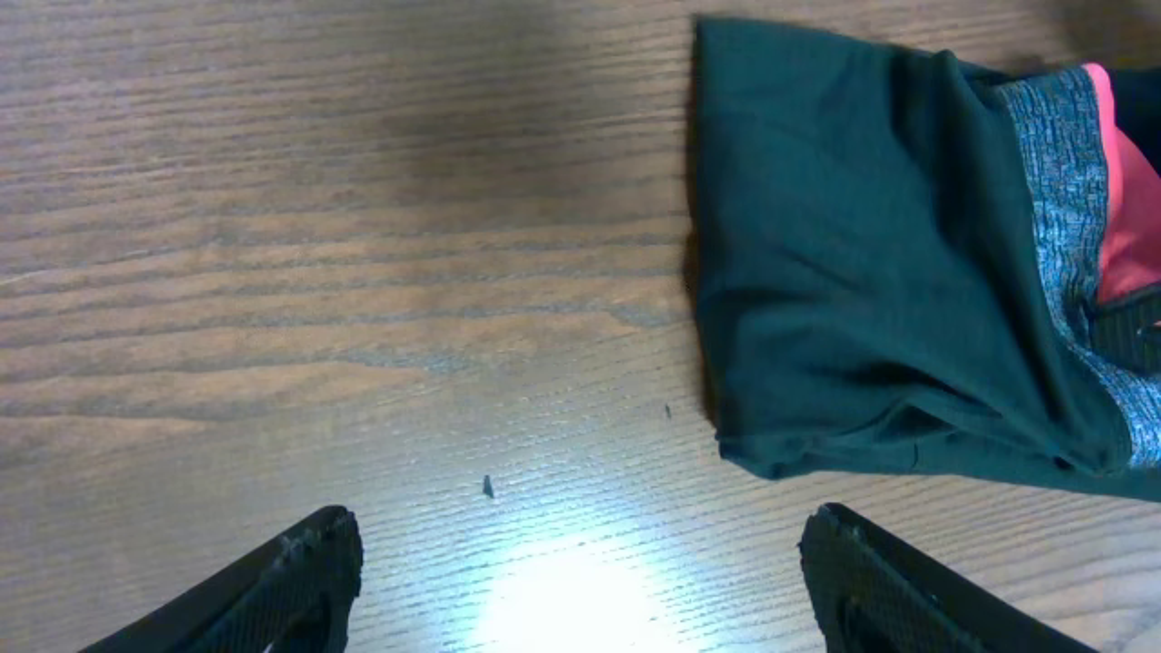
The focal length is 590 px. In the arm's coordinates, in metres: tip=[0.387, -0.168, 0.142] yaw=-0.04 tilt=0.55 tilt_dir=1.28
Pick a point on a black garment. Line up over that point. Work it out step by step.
Black garment: at (893, 363)
Spot straight below the gripper: (527, 435)
Gap right in the picture ≈ 0.154 m
Gap up in the picture ≈ 0.032 m
Picture right, in the arm's axes = (cos(yaw), sin(yaw)) = (cos(-0.04), sin(-0.04)) = (0.999, -0.040)
Picture up, in the arm's axes = (-sin(yaw), cos(yaw)) = (0.040, 0.999)
Move = gap right × picture right + gap up × picture up = 0.154 × (0.999, -0.040) + 0.032 × (0.040, 0.999) = (0.155, 0.026) m
Goal = tip + move = (0.387, -0.168) + (0.155, 0.026) = (0.542, -0.142) m
Length of the move = √(0.155² + 0.026²) = 0.157 m
Lined up before the move (within 0.02 m)? 0.157 ≥ 0.02, so no
